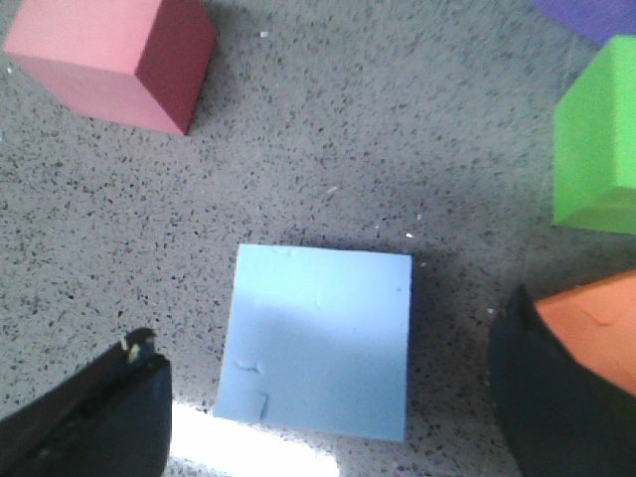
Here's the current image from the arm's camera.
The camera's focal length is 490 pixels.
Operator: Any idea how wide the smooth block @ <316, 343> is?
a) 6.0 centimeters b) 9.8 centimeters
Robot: a
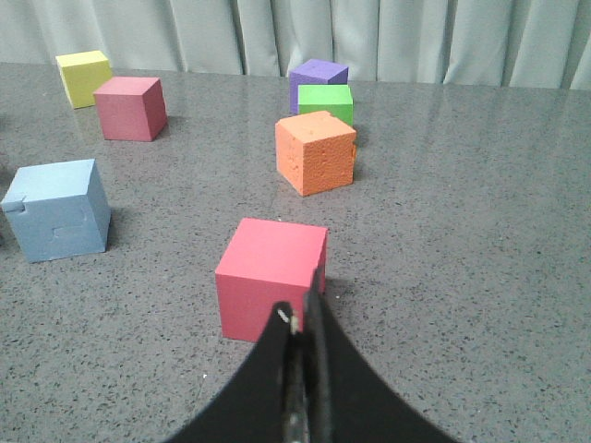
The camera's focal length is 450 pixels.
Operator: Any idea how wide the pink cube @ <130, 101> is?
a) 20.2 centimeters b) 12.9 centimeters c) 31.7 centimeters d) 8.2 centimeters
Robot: d
